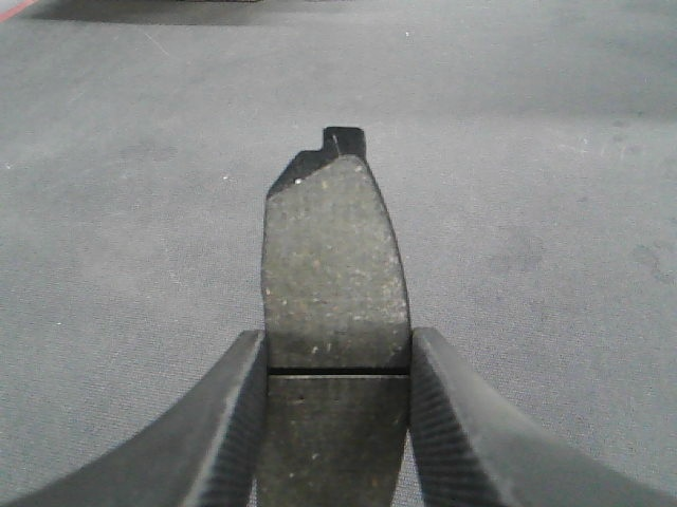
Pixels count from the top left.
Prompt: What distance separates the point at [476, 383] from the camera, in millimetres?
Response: 90 mm

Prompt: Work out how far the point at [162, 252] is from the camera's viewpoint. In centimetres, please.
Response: 50.4 cm

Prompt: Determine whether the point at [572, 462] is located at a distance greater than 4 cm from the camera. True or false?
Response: true

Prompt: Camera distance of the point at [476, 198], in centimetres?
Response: 52.3 cm

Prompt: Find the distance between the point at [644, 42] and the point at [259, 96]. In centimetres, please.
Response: 54.1 cm

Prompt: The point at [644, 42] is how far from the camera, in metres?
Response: 0.735 m

